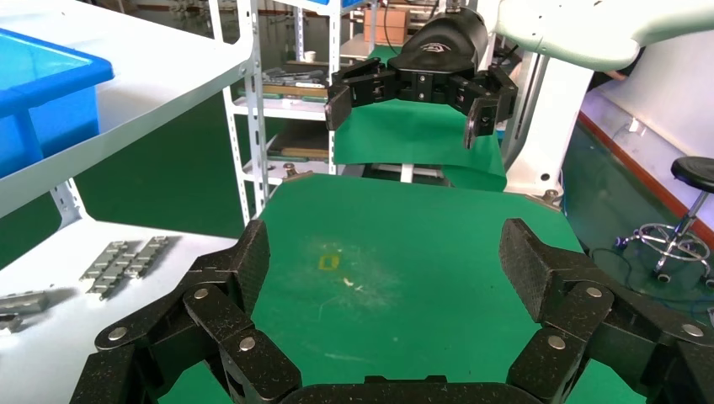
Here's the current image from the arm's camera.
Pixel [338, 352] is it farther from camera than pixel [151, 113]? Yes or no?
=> yes
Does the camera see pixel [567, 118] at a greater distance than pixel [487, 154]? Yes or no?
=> yes
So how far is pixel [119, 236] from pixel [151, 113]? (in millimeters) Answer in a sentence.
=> The estimated distance from pixel [151, 113] to pixel [119, 236] is 506 millimetres.
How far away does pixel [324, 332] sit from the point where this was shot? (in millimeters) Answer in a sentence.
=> The range from the camera to pixel [324, 332] is 488 millimetres.
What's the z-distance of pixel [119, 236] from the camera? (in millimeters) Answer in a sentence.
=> The distance from the camera to pixel [119, 236] is 766 millimetres.
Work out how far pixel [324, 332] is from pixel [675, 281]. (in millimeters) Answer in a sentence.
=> The actual distance between pixel [324, 332] and pixel [675, 281] is close to 2252 millimetres.
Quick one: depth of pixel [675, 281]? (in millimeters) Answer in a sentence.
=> The depth at pixel [675, 281] is 1919 millimetres.
